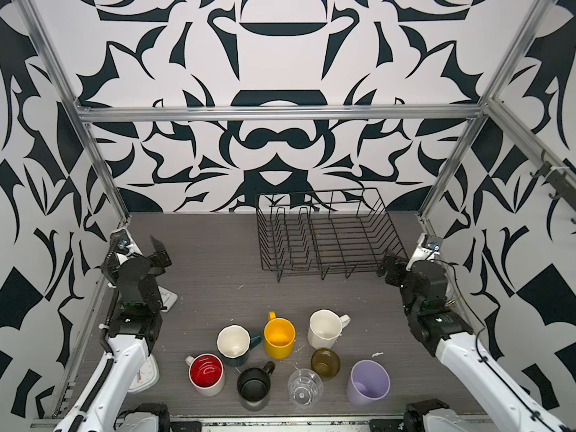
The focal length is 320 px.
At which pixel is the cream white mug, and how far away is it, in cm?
(325, 326), 88.8 cm
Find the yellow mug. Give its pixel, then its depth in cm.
(279, 335), 90.2 cm
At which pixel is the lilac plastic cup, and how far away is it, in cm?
(366, 385), 82.9 cm
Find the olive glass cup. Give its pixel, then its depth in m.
(326, 363), 0.859 m
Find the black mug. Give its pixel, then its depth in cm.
(254, 384), 82.7 cm
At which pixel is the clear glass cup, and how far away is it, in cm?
(306, 386), 83.0 cm
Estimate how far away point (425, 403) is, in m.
0.686
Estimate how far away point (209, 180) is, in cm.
116.8
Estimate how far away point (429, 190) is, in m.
1.201
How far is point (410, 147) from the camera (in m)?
1.069
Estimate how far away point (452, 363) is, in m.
0.539
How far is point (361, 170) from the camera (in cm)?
114.5
